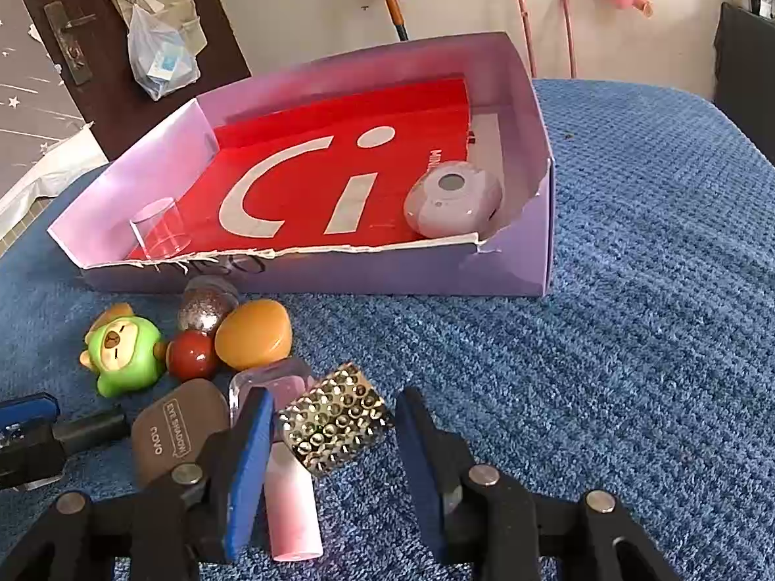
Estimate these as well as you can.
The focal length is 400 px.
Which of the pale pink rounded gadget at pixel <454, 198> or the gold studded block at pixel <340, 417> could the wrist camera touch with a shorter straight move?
The gold studded block.
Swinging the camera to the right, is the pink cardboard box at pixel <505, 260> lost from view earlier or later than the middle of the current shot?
Later.
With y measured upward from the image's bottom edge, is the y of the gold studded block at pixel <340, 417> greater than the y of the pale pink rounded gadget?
No.
